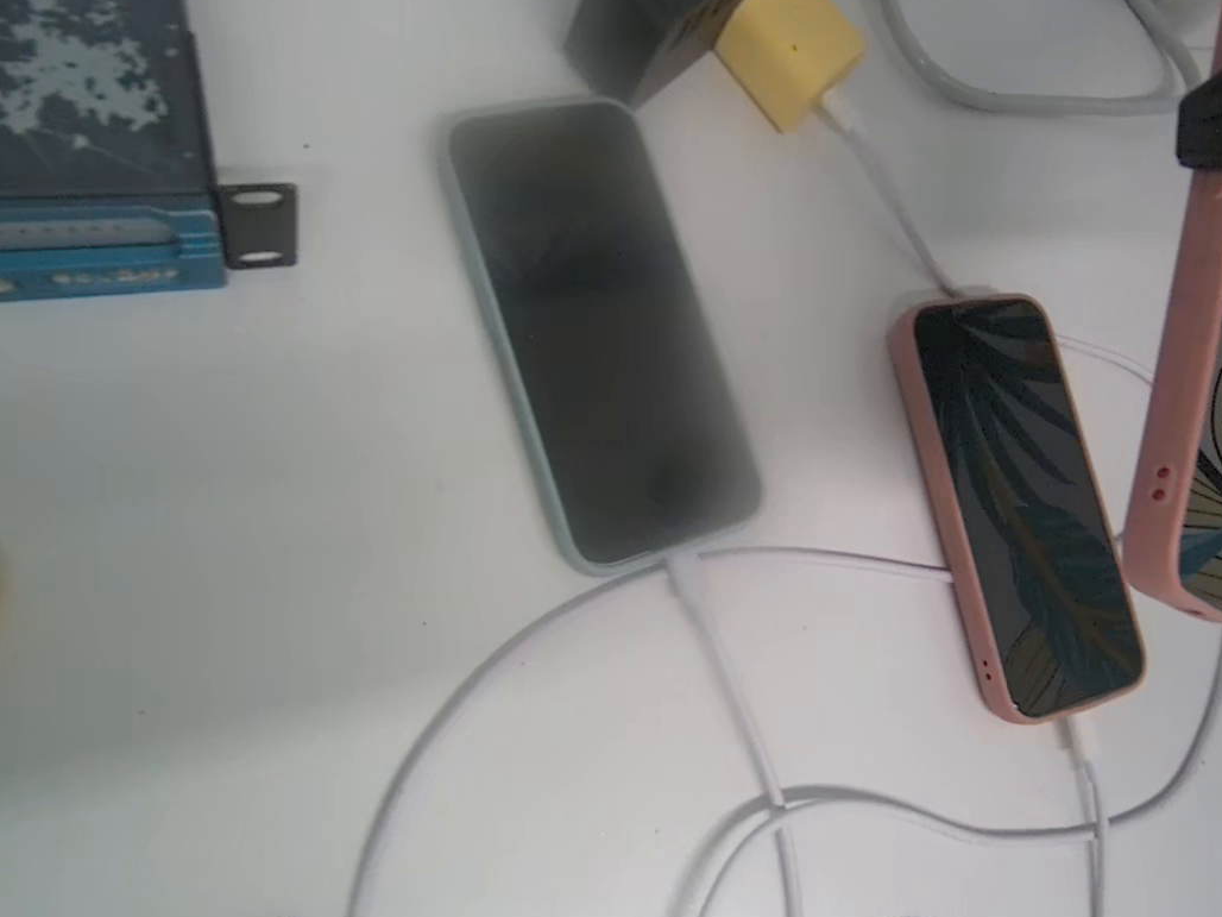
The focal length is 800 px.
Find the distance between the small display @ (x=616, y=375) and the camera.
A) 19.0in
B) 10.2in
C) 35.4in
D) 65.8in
B) 10.2in
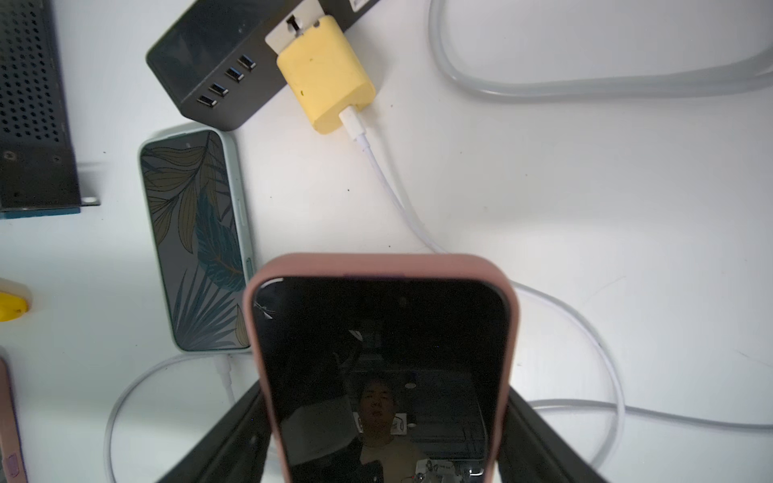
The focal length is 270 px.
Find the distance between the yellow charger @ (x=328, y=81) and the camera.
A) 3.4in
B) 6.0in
B) 6.0in
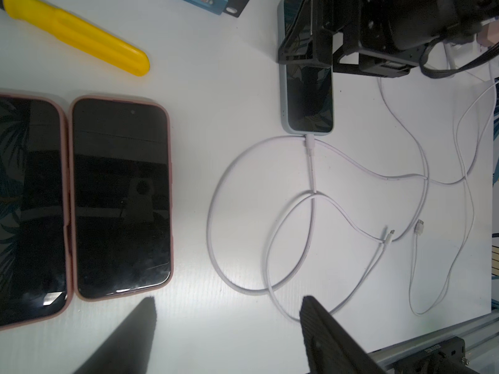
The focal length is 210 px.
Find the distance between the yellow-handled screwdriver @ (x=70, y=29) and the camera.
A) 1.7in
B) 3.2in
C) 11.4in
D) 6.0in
D) 6.0in
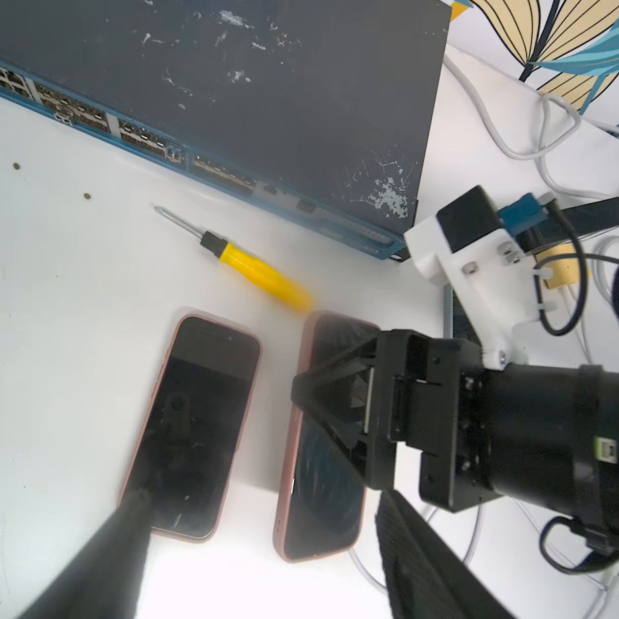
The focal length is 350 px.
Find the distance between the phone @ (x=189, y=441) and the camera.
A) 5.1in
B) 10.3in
B) 10.3in
